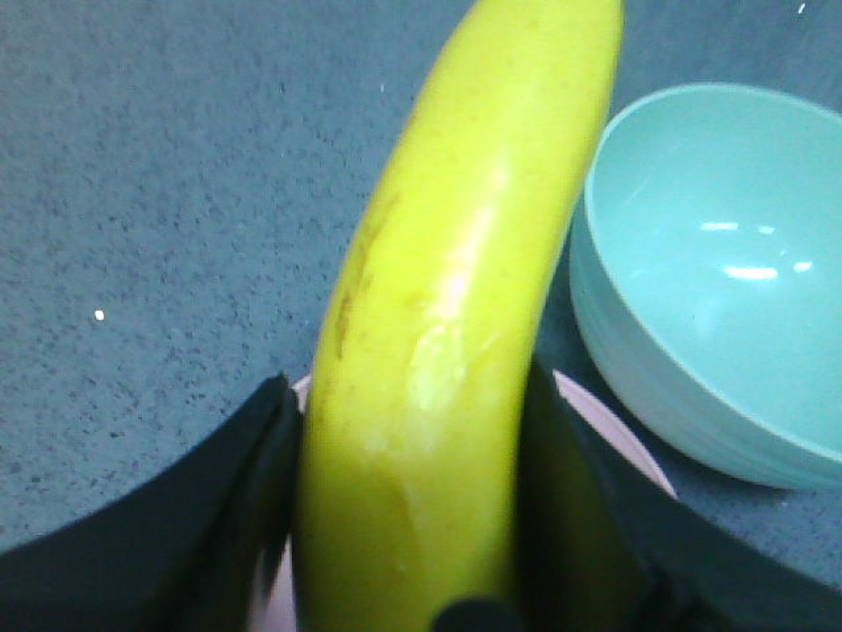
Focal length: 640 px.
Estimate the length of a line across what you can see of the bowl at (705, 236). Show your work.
Physical size: about 17.9 cm
Edges: (705, 84), (705, 462)
Size in the image = 462 - 84 = 378 px
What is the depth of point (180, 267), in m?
0.323
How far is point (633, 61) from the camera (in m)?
0.505
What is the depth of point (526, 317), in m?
0.111
